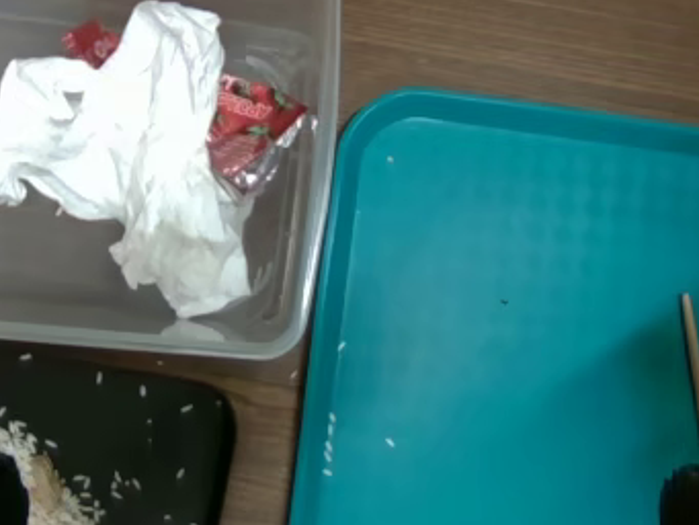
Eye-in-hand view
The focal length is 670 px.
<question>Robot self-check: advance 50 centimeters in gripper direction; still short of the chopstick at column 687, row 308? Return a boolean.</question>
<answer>False</answer>
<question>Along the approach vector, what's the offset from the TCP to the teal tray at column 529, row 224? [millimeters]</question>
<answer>Around 300 millimeters.</answer>
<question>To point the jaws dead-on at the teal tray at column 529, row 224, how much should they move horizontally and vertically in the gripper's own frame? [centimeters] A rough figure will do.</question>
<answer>Right: 11 centimeters, down: 9 centimeters.</answer>
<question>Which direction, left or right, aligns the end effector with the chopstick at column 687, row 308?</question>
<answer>Right.</answer>
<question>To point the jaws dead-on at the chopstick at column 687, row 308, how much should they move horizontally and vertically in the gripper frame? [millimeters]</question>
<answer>Right: 208 millimeters, down: 134 millimeters.</answer>
